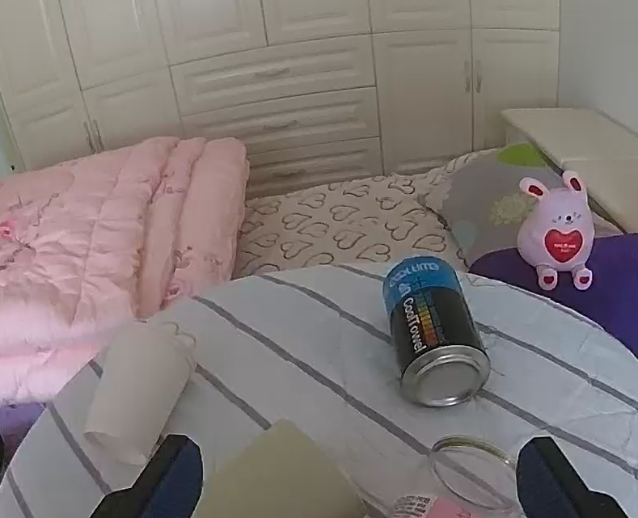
how far the point at (221, 163) from the point at (41, 190)
Report lengths in centimetres. Round it. 57 cm.
Which of these is closer to the viewer: the point at (8, 59) or the point at (465, 268)? The point at (465, 268).
What's the distance to the point at (41, 190) from the camera position (centimetres)? Round it. 135 cm.
